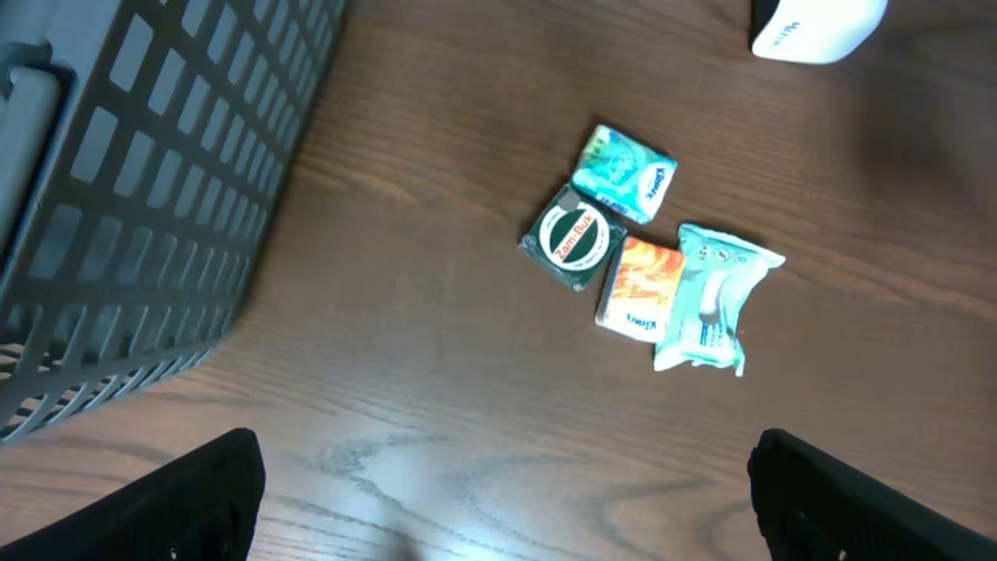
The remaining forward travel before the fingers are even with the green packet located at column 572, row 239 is 305 mm.
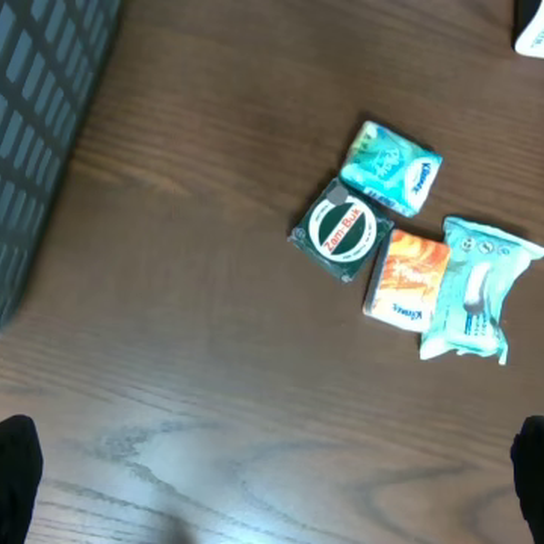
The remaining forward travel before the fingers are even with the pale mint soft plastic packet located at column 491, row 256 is 296 mm.
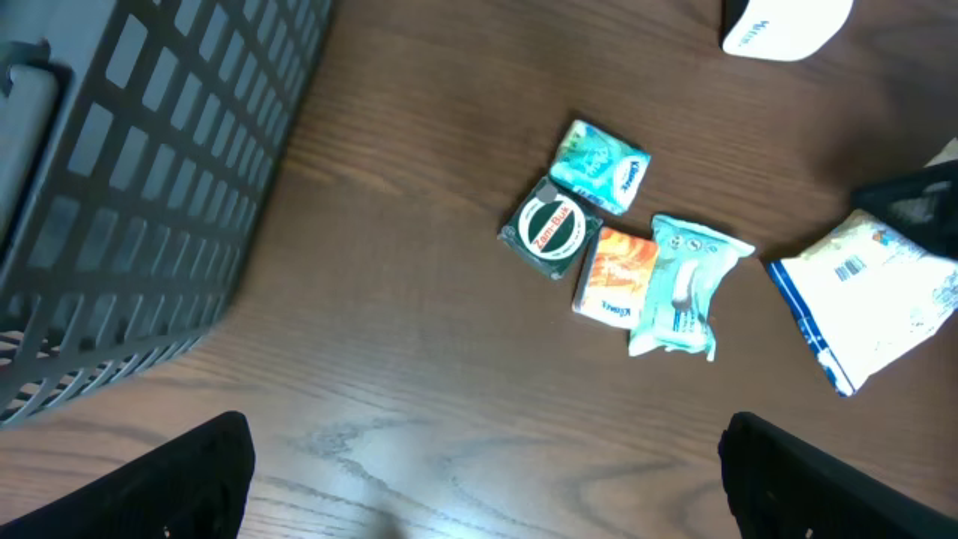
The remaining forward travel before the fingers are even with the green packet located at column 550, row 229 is 305 mm.
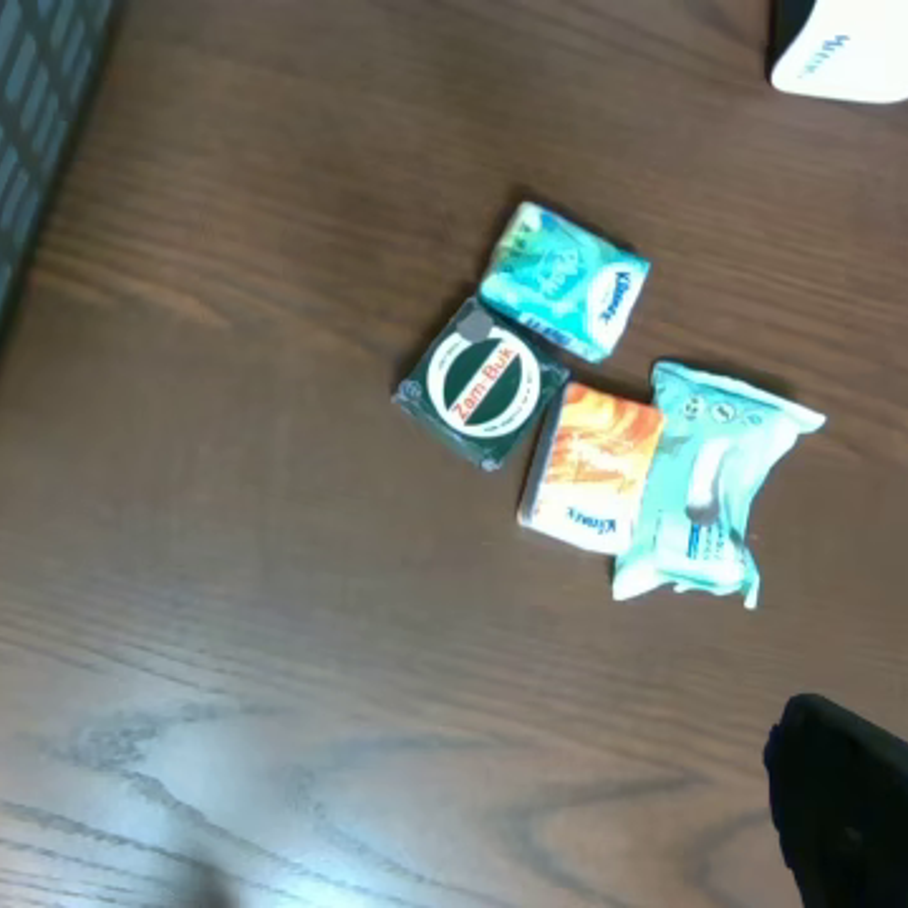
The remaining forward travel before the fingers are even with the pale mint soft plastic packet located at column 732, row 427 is 295 mm.
